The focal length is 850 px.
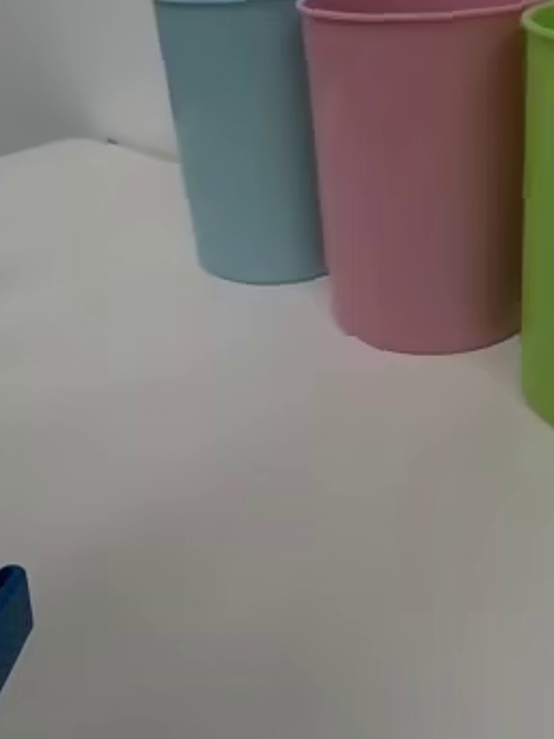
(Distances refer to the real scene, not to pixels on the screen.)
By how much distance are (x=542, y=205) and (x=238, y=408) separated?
0.222 m

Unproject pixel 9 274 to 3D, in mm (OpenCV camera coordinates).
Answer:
(-234, -84, 762)

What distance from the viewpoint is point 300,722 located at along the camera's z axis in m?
0.339

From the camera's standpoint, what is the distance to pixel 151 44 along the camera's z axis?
93.4 centimetres

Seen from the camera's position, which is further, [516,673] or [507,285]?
[507,285]

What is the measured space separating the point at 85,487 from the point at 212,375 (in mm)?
125

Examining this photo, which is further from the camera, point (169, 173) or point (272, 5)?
point (169, 173)

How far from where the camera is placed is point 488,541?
41.1 centimetres

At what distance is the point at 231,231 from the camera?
0.674m

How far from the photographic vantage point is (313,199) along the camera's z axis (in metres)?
0.649

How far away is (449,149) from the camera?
0.490 m

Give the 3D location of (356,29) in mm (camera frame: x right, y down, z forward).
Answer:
(45, -192, 469)

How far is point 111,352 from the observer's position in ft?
2.031

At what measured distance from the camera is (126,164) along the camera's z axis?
39.77 inches

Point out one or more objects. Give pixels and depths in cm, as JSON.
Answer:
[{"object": "pink bin", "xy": [421, 175], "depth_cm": 50.1}, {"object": "light blue bin", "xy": [253, 132], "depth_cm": 61.9}]

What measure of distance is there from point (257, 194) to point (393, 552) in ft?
1.081

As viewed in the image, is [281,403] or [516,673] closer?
[516,673]

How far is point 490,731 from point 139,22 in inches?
32.87
